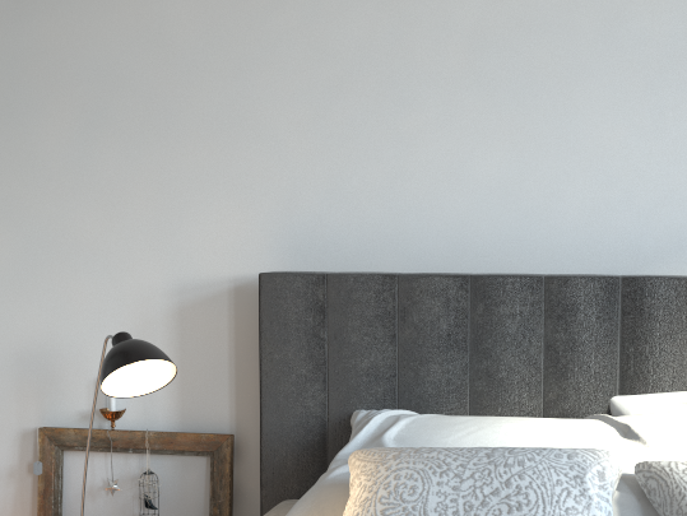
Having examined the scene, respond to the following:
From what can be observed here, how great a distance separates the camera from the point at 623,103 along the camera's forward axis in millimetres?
2639

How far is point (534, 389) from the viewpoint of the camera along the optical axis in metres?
2.54

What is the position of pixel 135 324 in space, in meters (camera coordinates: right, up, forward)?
(-0.54, -0.17, 2.93)

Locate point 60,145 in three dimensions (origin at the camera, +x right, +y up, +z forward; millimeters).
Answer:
(-727, 286, 2965)

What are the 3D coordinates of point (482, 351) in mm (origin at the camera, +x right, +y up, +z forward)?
(317, -212, 2564)

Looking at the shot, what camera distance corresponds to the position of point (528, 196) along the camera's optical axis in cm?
269

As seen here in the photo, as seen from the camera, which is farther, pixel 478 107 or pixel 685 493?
pixel 478 107

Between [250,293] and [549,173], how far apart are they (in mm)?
799

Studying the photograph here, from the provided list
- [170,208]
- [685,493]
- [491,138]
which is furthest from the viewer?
[170,208]

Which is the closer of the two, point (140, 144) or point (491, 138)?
point (491, 138)

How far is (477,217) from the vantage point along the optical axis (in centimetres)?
272

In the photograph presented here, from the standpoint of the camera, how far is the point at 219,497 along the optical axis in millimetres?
2839

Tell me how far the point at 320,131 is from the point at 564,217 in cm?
63

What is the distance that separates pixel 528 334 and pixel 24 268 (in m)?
1.34

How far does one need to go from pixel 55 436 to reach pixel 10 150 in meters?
0.75

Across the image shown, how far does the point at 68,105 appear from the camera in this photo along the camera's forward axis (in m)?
2.96

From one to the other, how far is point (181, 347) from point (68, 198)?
49 centimetres

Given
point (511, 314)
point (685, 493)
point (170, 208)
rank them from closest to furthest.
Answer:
point (685, 493) < point (511, 314) < point (170, 208)

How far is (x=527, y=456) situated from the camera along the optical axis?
2.01 metres

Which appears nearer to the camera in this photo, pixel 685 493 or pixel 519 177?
pixel 685 493

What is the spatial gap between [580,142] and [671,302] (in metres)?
0.45

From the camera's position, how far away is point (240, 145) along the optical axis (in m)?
2.85

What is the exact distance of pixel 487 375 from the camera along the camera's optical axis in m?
2.56
